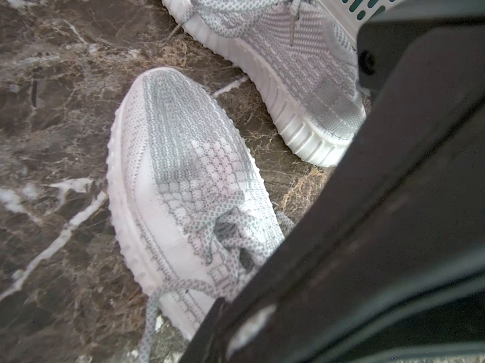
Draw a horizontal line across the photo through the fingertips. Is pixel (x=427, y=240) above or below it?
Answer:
above
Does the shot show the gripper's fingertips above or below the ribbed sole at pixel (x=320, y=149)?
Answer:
below
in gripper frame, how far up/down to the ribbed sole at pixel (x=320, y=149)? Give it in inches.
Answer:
1.2in up
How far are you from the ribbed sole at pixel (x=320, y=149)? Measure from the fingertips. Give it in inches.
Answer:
4.9in
